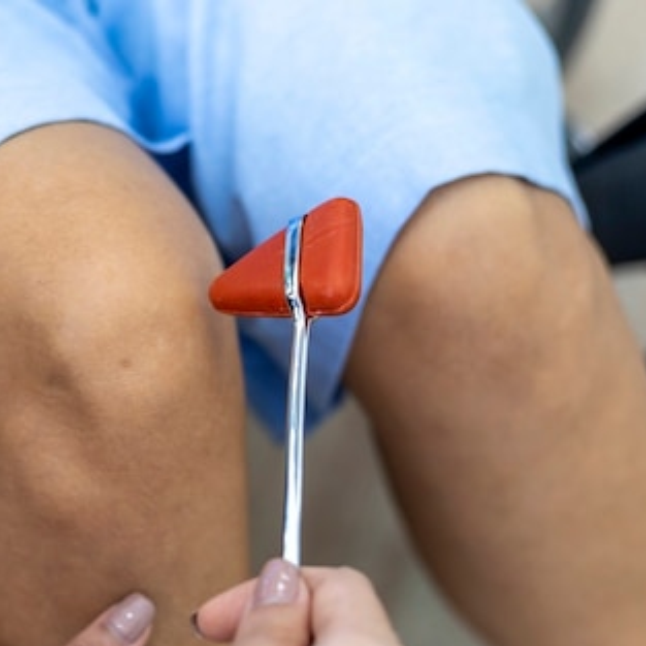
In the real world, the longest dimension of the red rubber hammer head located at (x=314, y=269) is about 0.058 meters.
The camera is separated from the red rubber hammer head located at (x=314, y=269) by 0.825 meters.
